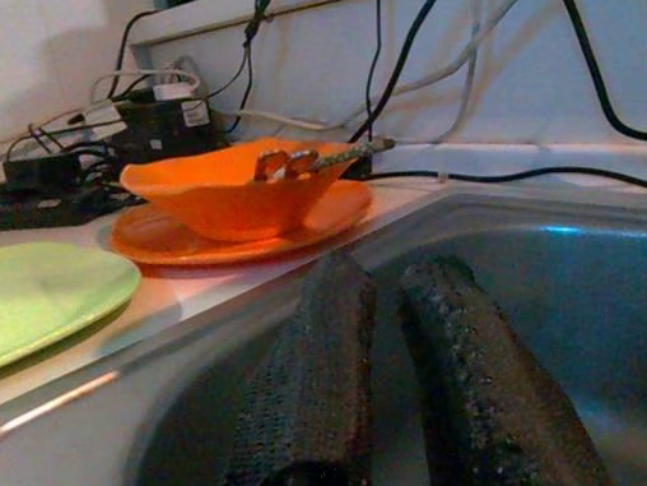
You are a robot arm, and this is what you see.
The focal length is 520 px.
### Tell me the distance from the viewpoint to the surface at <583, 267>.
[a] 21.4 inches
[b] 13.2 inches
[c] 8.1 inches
[b] 13.2 inches

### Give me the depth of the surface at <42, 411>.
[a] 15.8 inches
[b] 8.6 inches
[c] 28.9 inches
[b] 8.6 inches

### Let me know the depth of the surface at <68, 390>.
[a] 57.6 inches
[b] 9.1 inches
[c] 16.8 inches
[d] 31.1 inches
[b] 9.1 inches

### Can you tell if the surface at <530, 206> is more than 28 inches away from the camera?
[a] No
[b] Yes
[a] No

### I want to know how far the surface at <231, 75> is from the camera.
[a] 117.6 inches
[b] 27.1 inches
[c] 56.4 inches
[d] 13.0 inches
[b] 27.1 inches

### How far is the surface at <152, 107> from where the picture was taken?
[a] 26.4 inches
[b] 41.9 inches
[a] 26.4 inches

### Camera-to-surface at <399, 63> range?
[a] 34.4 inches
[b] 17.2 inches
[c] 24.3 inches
[b] 17.2 inches

